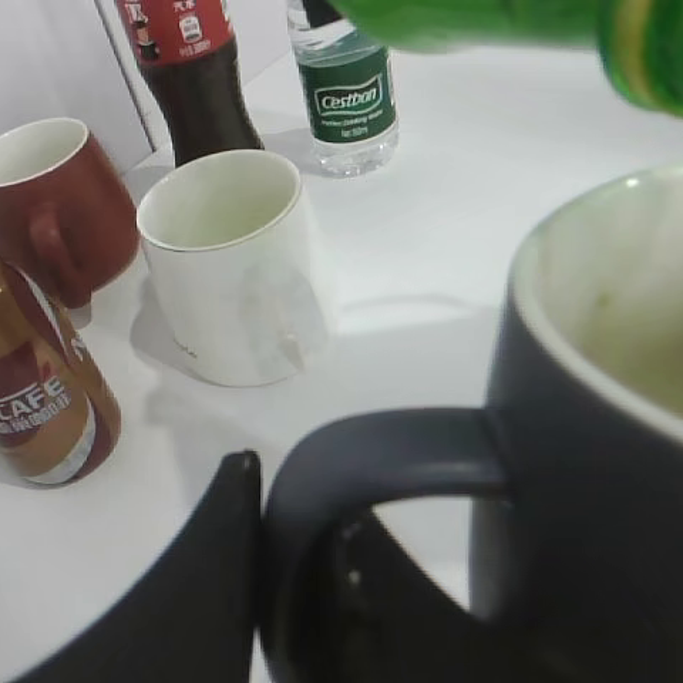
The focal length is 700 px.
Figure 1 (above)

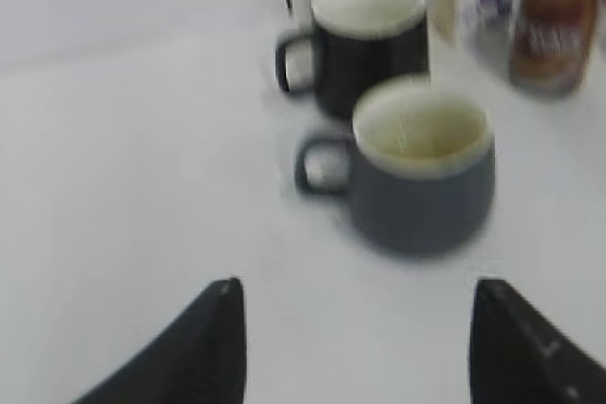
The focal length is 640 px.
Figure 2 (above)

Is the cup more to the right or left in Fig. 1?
Left.
